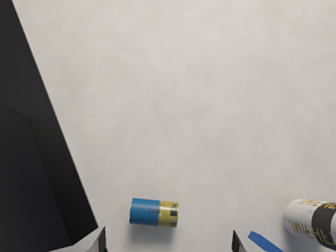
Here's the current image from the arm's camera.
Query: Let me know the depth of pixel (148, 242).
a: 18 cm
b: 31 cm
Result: b
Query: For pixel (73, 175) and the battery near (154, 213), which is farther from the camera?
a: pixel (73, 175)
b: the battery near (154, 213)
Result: a
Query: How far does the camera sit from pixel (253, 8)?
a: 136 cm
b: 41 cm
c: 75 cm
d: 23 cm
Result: b
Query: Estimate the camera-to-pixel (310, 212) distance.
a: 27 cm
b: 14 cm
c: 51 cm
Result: a
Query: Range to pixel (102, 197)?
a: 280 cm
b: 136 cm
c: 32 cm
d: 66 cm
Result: c
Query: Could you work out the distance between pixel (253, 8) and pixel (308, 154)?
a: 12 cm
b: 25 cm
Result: b
